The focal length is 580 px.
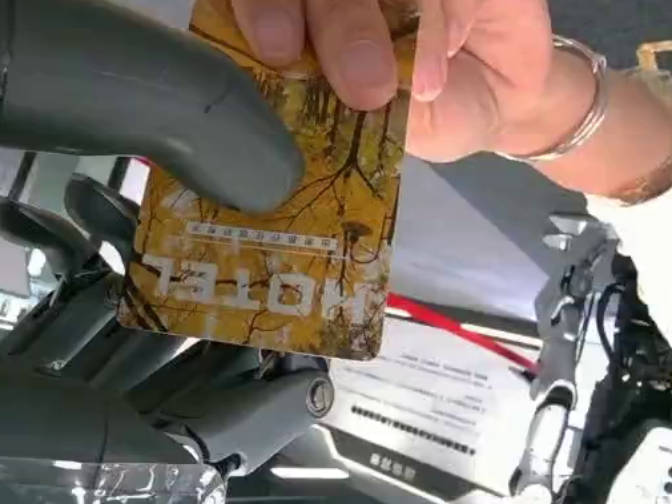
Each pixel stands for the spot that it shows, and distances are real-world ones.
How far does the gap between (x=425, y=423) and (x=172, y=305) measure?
7.688m

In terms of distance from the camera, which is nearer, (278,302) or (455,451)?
(278,302)

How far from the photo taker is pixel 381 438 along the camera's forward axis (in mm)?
7493

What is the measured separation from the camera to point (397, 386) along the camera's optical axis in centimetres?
766.8

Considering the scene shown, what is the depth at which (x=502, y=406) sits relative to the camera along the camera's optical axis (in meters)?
7.143

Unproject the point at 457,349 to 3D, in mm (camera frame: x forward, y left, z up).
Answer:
(7557, -1540, -1259)

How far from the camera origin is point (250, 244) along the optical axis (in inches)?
4.62

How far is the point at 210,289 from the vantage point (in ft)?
0.382

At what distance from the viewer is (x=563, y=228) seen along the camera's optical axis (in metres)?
3.497

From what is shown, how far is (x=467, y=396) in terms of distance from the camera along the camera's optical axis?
731.8 centimetres

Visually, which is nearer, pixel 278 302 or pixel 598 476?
pixel 278 302

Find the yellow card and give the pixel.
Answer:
(285, 214)

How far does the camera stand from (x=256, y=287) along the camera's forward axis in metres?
0.116

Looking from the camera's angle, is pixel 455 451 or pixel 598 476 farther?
pixel 455 451

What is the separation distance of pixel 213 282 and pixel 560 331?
1.821 meters

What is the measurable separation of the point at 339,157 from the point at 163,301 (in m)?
0.047

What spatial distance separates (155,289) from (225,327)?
1.7 centimetres

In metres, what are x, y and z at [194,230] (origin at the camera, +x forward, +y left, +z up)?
(0.118, 0.030, 0.004)
